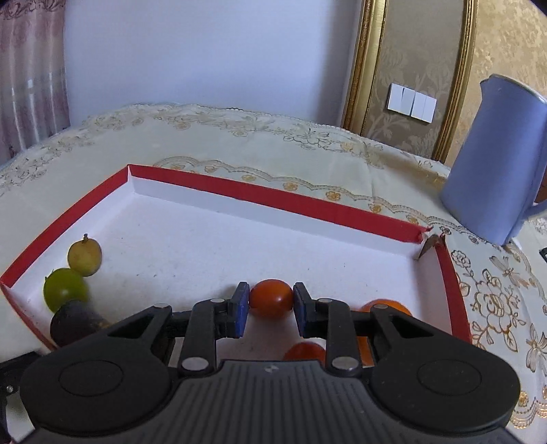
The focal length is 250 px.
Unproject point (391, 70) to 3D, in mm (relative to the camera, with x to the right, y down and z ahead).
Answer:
(373, -488, 616)

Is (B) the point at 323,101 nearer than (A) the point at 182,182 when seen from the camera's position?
No

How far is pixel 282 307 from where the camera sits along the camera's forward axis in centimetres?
13.7

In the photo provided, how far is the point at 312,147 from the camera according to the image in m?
0.420

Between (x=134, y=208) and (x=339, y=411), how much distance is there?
0.256 m

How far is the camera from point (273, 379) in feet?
0.169

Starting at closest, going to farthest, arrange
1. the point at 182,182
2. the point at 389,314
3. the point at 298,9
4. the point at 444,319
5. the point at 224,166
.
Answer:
the point at 389,314
the point at 444,319
the point at 182,182
the point at 224,166
the point at 298,9

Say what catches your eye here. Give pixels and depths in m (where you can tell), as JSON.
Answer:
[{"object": "longan", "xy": [84, 256], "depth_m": 0.152}, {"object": "red tray", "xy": [280, 202], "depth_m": 0.226}, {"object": "green tomato", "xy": [64, 290], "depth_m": 0.119}, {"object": "red tomato", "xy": [270, 299], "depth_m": 0.135}, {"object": "blue kettle", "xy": [499, 160]}, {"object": "orange fruit", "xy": [402, 308]}]

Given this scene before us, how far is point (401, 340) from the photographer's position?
0.062 meters

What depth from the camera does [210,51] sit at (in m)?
0.717

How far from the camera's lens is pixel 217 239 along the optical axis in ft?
0.702

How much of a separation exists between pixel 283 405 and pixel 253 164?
0.325 metres

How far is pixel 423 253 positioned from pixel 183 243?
217 millimetres

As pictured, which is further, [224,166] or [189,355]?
[224,166]

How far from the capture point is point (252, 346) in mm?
145

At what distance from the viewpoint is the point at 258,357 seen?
0.140 m

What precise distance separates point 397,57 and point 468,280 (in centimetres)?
71.8

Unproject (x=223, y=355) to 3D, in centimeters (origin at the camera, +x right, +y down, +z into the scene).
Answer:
(-2.8, 7.6, 13.8)
